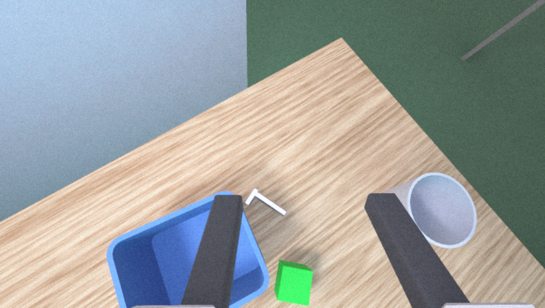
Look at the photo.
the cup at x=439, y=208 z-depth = 27.0 cm
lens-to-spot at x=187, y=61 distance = 68.8 cm
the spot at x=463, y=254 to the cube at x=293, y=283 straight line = 25.8 cm
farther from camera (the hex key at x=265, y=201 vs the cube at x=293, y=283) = the hex key
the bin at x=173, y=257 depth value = 26.7 cm
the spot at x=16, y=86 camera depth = 46.0 cm
